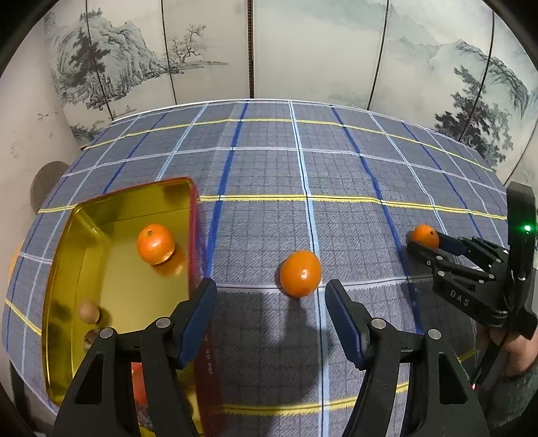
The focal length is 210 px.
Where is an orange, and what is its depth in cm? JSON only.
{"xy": [301, 267], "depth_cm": 15.8}
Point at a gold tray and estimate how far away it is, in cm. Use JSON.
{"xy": [98, 264], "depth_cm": 18.1}
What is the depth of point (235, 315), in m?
0.16
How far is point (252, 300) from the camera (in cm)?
17.2
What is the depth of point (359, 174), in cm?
27.4
